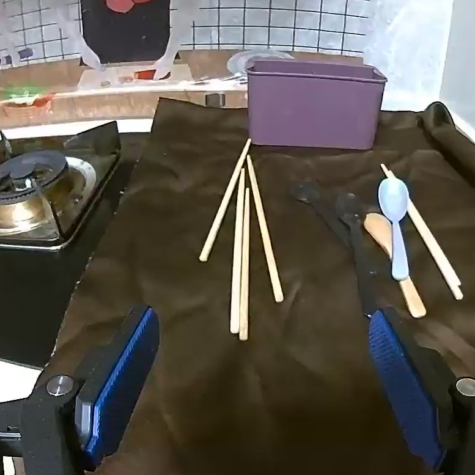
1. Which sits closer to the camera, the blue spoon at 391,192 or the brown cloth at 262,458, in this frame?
The brown cloth.
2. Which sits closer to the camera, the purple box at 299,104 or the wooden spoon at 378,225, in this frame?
The wooden spoon.
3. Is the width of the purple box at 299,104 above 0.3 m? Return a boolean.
False
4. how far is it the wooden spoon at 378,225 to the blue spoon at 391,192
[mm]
59 mm.
